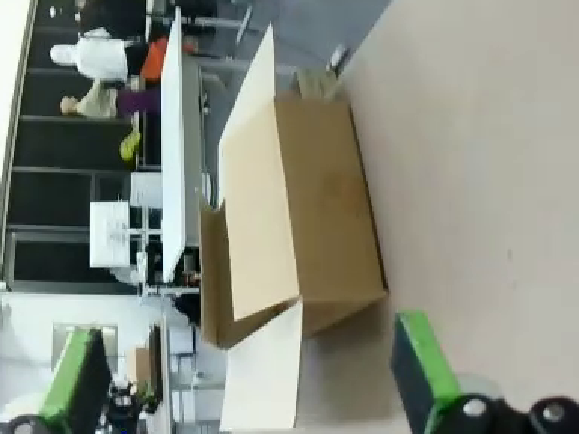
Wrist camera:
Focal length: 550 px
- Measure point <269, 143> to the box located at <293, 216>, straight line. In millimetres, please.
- It's about 97 mm.
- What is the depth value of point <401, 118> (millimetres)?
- The camera is 558 mm from point <401, 118>.
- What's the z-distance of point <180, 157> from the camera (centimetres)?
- Point <180, 157> sits about 210.5 cm away.
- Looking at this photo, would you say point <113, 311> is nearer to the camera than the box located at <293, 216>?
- No.
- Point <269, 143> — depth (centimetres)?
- 61.4 cm from the camera.
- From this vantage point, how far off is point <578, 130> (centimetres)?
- Maybe 33.7 cm.
